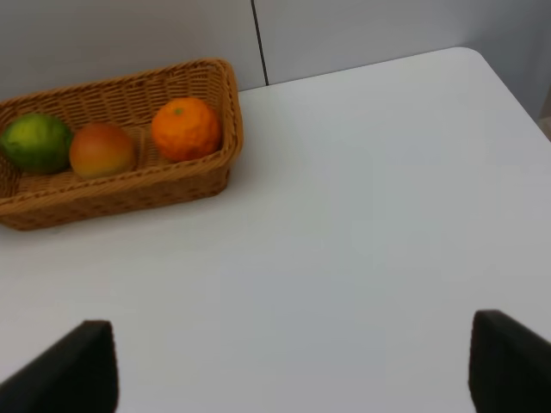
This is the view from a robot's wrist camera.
pixel of the tan basket = (129, 193)
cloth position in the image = not in frame
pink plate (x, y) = not found
